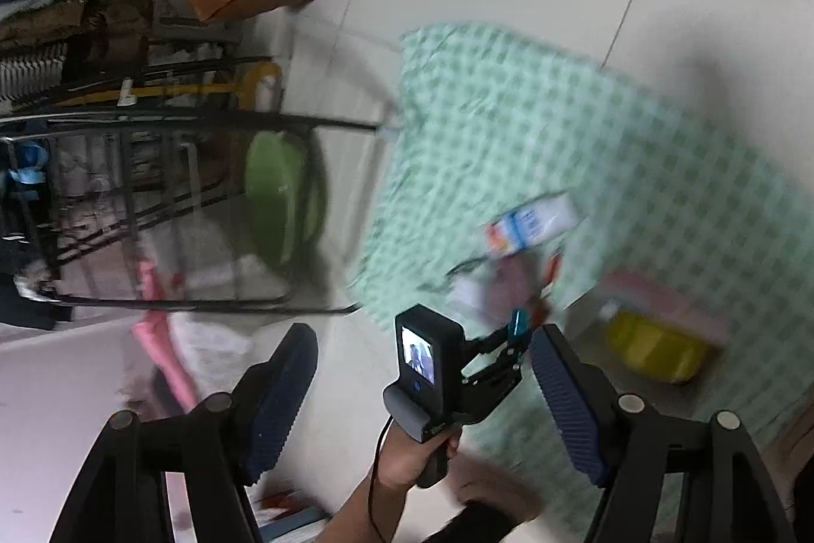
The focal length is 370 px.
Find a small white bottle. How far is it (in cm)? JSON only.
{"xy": [539, 220], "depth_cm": 38.3}
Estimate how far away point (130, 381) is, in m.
1.952
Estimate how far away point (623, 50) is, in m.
0.310
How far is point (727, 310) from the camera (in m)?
0.264
